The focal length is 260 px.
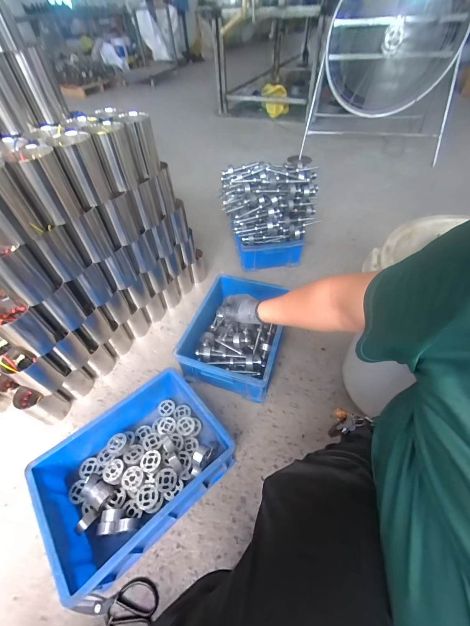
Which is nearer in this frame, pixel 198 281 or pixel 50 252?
pixel 50 252

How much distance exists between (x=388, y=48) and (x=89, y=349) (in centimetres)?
246.0

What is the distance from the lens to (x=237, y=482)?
0.690m

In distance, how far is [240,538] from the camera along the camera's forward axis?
61.7cm

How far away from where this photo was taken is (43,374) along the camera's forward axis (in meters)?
0.705

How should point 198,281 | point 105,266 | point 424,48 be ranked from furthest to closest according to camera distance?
1. point 424,48
2. point 198,281
3. point 105,266

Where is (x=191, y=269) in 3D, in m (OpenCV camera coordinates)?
(-0.183, -0.181, 1.102)

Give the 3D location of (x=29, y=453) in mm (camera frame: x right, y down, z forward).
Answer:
(-585, 401, 748)

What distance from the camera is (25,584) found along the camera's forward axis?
575 mm

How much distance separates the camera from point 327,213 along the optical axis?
62.92 inches

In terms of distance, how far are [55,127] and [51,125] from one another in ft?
0.045

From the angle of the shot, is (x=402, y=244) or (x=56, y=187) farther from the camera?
(x=402, y=244)

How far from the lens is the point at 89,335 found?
0.796 meters

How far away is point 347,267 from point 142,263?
0.876m

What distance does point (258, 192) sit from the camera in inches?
39.15

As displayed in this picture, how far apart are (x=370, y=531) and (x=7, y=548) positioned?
81.1 centimetres

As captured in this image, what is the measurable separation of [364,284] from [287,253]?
0.827 m

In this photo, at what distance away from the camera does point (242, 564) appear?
28.0 centimetres

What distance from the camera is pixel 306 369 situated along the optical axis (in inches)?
35.44

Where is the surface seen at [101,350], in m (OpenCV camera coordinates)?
(-0.435, 0.122, 0.856)

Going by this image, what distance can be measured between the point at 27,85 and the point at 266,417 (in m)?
1.006

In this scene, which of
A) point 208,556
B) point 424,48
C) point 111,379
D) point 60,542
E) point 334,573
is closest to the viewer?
point 334,573

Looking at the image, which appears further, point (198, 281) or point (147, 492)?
point (198, 281)
